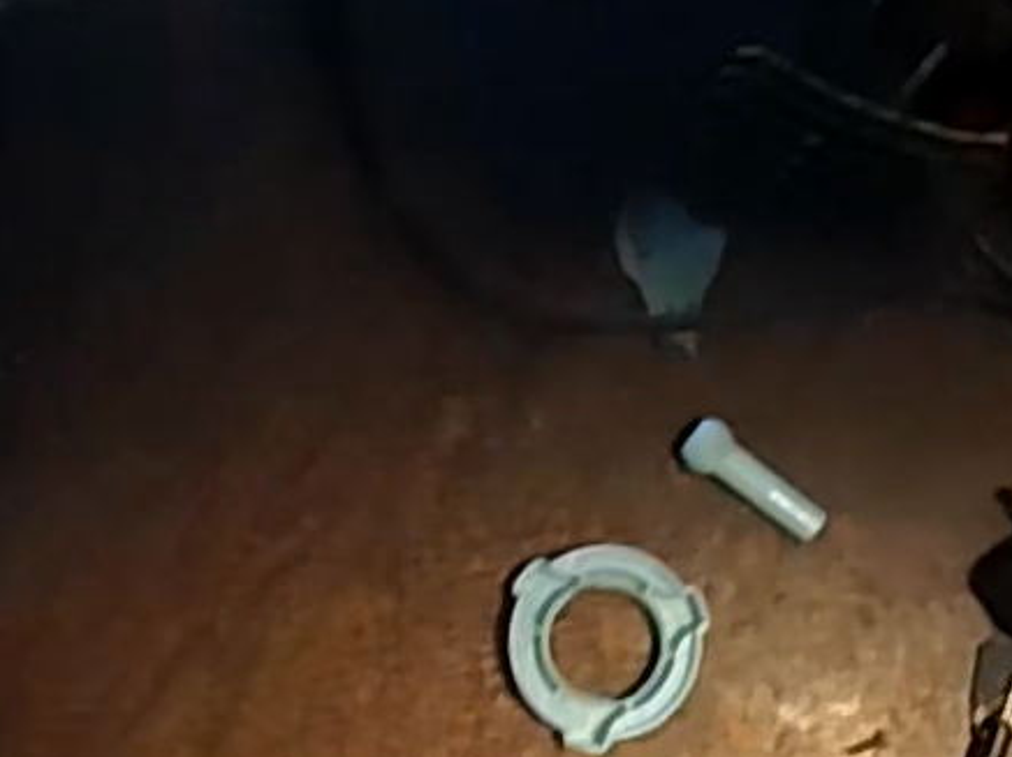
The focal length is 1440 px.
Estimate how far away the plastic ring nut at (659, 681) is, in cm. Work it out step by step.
Edge pixels: (600, 543), (600, 756)
Actual size ≈ 6.1 cm
Apparent size = 756 - 543 = 213 px
Depth = focal length * actual size / apparent size = 1440 * 6.1 / 213 = 41.2 cm
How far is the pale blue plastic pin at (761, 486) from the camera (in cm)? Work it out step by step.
Edge pixels: (687, 430), (812, 541)
Actual size ≈ 4.9 cm
Apparent size = sqrt((812 - 687)^2 + (541 - 430)^2) = 167 px
Depth = focal length * actual size / apparent size = 1440 * 4.9 / 167 = 42.3 cm
